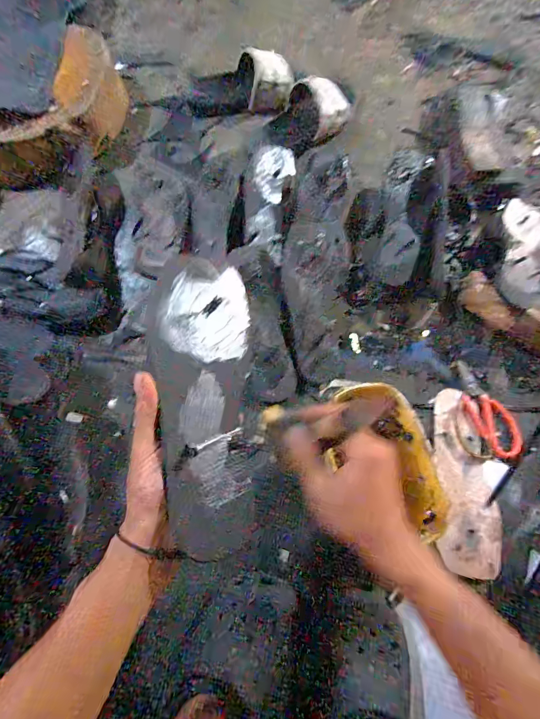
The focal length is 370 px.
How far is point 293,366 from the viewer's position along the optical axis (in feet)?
1.840

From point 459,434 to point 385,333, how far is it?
0.190 meters

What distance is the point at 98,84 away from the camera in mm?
690

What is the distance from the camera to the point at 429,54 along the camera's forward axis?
792 millimetres

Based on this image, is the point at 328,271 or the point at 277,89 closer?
the point at 328,271

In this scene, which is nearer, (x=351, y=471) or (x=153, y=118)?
(x=351, y=471)

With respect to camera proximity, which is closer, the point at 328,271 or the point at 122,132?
the point at 328,271

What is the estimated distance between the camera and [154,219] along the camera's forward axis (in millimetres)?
627

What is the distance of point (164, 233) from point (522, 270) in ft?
1.869

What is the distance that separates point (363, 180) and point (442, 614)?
62.5 cm

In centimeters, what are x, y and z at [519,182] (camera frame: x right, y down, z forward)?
(46.6, -33.1, 69.4)

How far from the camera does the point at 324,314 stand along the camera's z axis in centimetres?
60.6

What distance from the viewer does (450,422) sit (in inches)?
21.50

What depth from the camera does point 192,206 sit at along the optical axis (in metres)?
0.655

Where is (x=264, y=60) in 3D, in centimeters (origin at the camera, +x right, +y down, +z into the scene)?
(-1.0, -56.4, 70.0)

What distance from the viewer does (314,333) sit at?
59.3 cm

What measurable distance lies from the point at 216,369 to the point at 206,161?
1.813ft

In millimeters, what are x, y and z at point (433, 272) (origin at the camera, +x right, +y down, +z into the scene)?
(274, -146, 621)

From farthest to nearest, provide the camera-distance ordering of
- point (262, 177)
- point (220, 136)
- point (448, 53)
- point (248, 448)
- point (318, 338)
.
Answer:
point (448, 53), point (220, 136), point (262, 177), point (318, 338), point (248, 448)

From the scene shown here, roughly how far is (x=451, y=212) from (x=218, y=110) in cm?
48.1

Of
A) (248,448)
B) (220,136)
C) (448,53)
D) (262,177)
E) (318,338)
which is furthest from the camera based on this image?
(448,53)

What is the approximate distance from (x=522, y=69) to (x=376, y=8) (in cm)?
35.6

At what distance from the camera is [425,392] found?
22.58 inches
